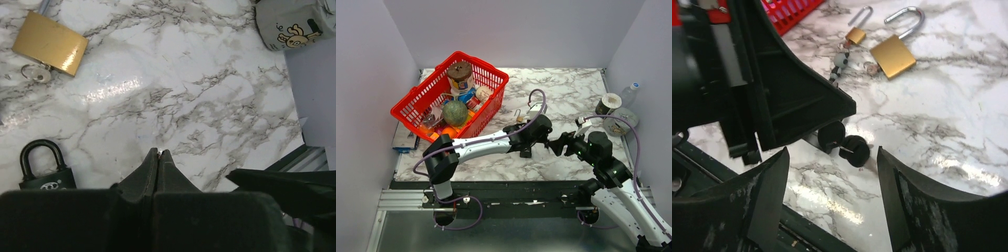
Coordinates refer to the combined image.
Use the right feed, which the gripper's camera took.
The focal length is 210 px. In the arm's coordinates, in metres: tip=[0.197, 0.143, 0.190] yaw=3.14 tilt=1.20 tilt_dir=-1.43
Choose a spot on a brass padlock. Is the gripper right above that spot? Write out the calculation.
Brass padlock: at (892, 55)
Going straight down, the gripper lands at: (878, 173)
Error right in the picture: about 0.040 m
Error up in the picture: about 0.183 m
Picture right, in the arm's axes = (cos(yaw), sin(yaw)) = (cos(3.14), sin(3.14)) = (-1.000, 0.002)
Picture up, in the arm's axes = (-sin(yaw), cos(yaw)) = (-0.002, -1.000)
Move = error right * picture right + error up * picture up = 0.040 * (-1.000, 0.002) + 0.183 * (-0.002, -1.000) = (-0.040, -0.183) m
New position = tip + move = (0.197, 0.143) + (-0.040, -0.183) = (0.157, -0.040) m
Length of the move = sqrt((-0.040)^2 + (-0.183)^2) = 0.187 m
Lined up (within 0.02 m)? 0.187 >= 0.02, so no
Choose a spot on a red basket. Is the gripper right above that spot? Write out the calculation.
Red basket: at (794, 13)
Going straight down, the gripper lands at: (878, 173)
Error right in the picture: about -0.142 m
Error up in the picture: about 0.321 m
Picture right, in the arm's axes = (cos(yaw), sin(yaw)) = (cos(3.14), sin(3.14)) = (-1.000, 0.002)
Picture up, in the arm's axes = (-sin(yaw), cos(yaw)) = (-0.002, -1.000)
Move = error right * picture right + error up * picture up = -0.142 * (-1.000, 0.002) + 0.321 * (-0.002, -1.000) = (0.141, -0.321) m
New position = tip + move = (0.197, 0.143) + (0.141, -0.321) = (0.338, -0.178) m
Length of the move = sqrt(0.141^2 + (-0.321)^2) = 0.351 m
Lined up (within 0.02 m)? 0.351 >= 0.02, so no
